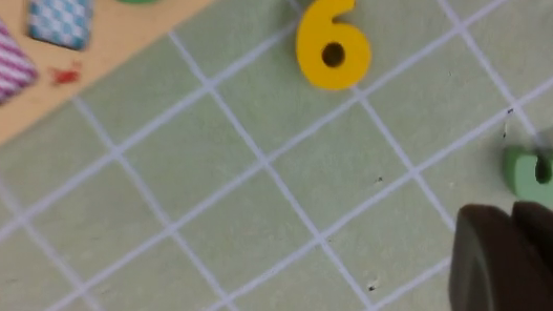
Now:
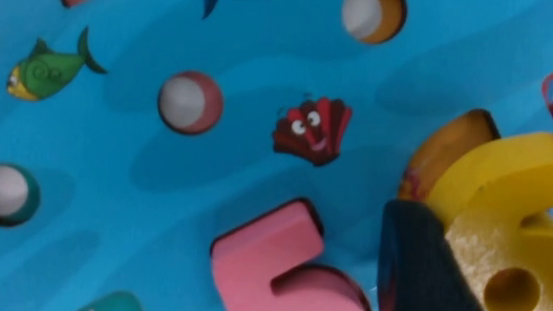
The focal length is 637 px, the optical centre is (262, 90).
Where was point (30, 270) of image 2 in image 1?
out of view
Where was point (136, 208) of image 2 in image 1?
out of view
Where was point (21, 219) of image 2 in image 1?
out of view
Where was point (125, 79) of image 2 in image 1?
out of view
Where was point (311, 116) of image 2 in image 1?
out of view
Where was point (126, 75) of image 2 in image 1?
out of view
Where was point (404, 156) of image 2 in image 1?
out of view
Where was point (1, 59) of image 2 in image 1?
out of view
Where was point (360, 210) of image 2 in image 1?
out of view
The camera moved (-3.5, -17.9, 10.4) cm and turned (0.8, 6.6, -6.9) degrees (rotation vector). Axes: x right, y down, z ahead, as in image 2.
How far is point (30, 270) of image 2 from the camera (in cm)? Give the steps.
Match in image 1: out of view, so can't triangulate
Estimated depth ≈ 12.5 cm
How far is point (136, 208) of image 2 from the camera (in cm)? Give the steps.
Match in image 1: out of view, so can't triangulate
Estimated depth ≈ 12.5 cm
